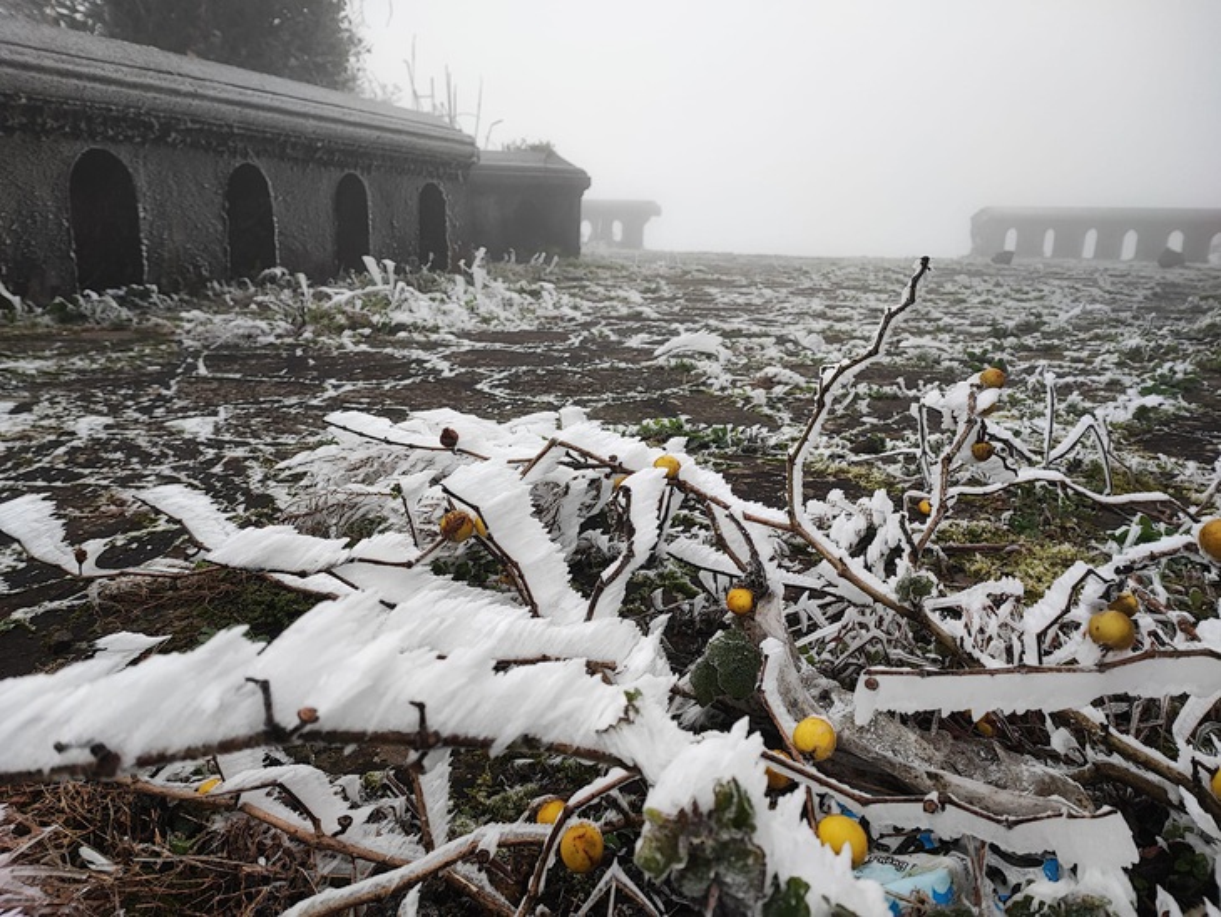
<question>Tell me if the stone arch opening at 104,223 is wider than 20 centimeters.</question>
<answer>Yes</answer>
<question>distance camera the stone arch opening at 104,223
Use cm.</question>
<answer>Close to 334.9 centimeters.</answer>
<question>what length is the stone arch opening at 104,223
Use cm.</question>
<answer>close to 51.8 centimeters</answer>
